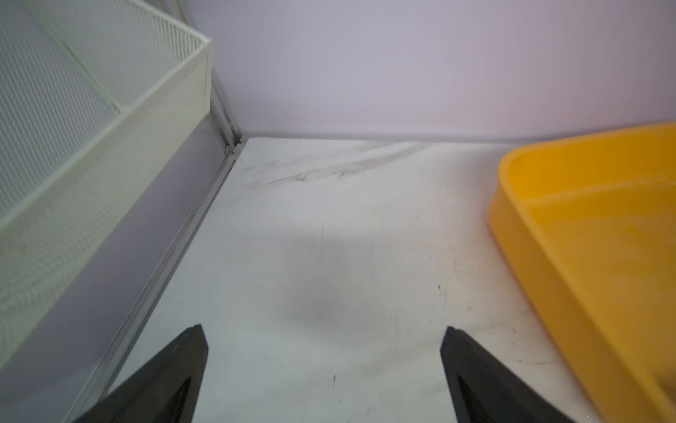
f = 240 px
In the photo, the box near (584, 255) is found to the right of the gripper.
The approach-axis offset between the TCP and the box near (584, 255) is 12.9 centimeters.
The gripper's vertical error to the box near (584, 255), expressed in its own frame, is 5.9 centimeters down.
